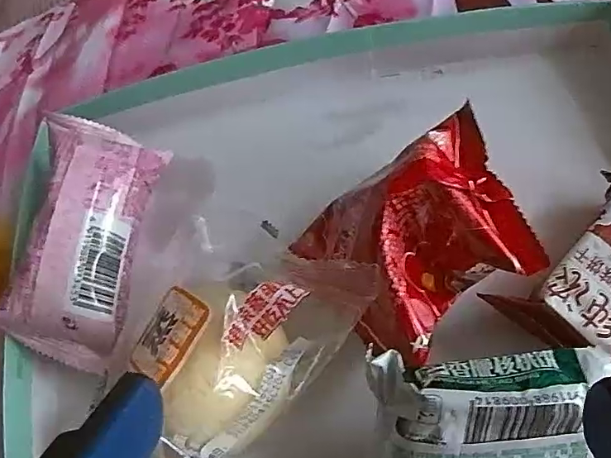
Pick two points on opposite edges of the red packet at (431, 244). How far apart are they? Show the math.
Real size ~ 4.5 cm
Edge pixels: (377, 172), (465, 289)
Size in the image = sqrt((465 - 377)**2 + (289 - 172)**2) = 146 px
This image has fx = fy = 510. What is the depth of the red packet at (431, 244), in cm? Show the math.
Distance from the camera = focal length * real size / size in the image = 510 * 4.5 / 146 = 15.7 cm
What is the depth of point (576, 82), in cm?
22.1
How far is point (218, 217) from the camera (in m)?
0.209
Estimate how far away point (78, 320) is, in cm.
16.5
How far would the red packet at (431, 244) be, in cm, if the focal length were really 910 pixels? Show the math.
Distance from the camera = focal length * real size / size in the image = 910 * 4.5 / 146 = 28.0 cm
